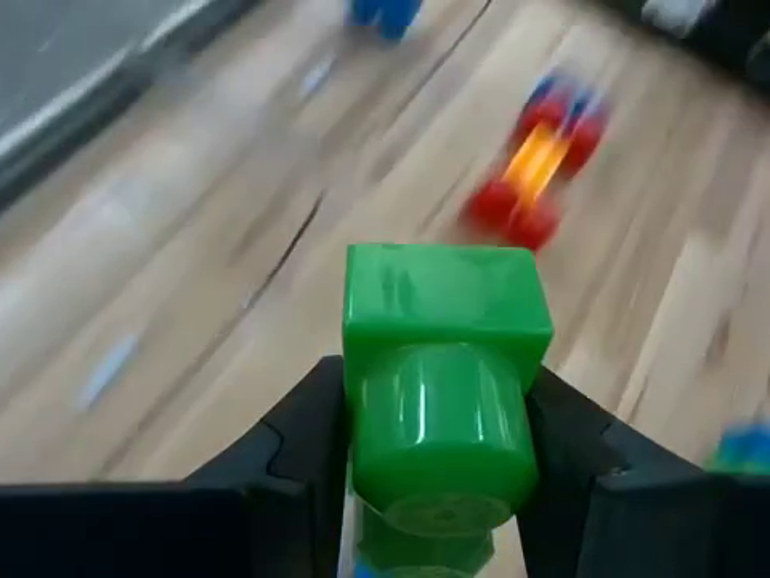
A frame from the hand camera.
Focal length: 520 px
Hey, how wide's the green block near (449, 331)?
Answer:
2.9 cm
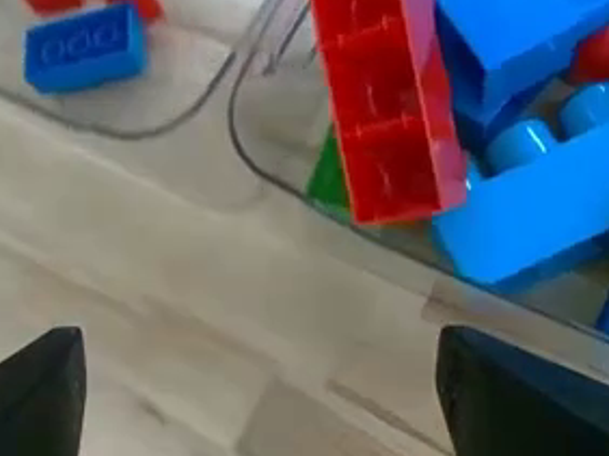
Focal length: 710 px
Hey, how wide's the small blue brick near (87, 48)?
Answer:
4.0 cm
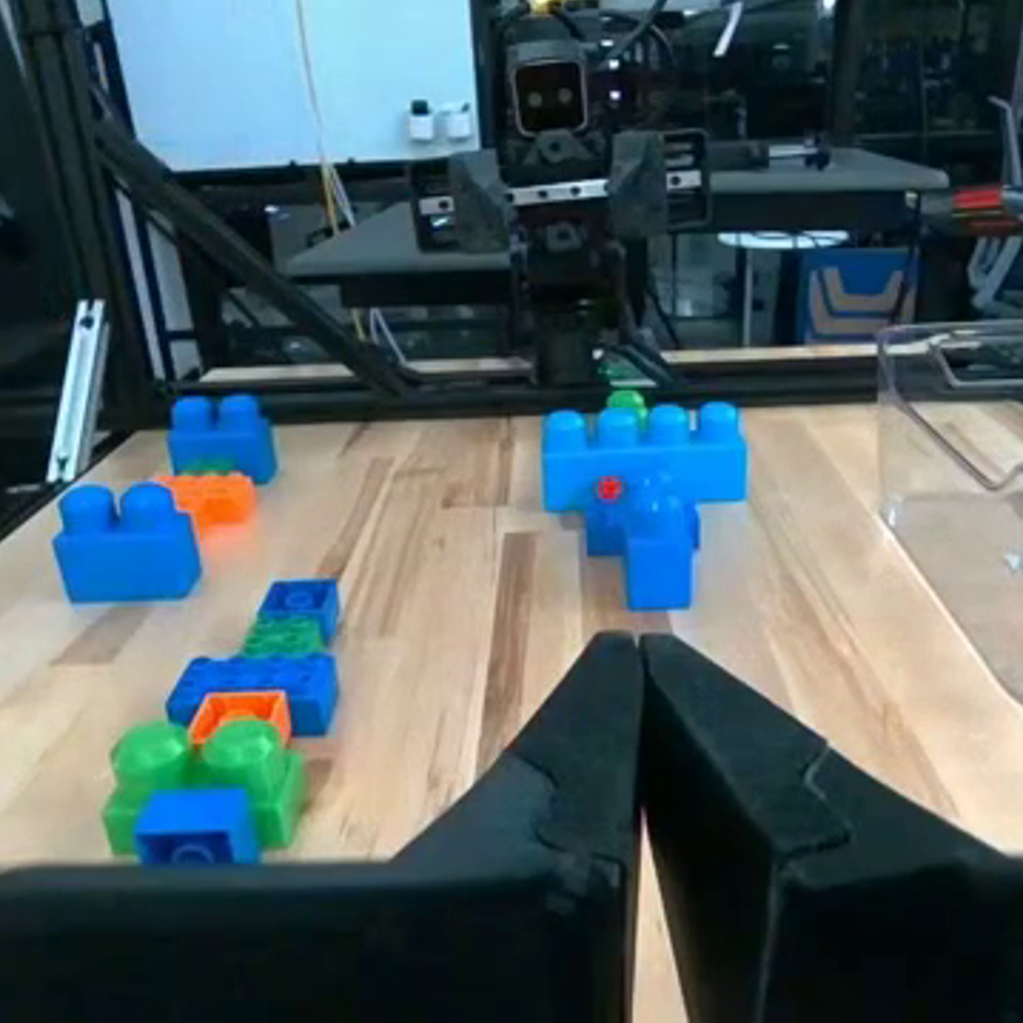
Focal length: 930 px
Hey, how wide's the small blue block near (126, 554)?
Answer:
7.1 cm
